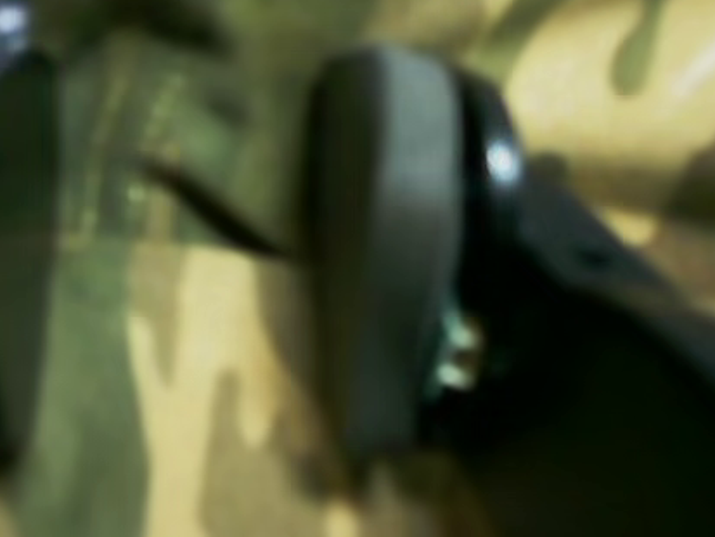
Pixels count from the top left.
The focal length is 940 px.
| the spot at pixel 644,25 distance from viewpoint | 121 mm |
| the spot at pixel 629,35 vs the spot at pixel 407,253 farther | The spot at pixel 629,35 |
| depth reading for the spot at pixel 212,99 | 109 mm |
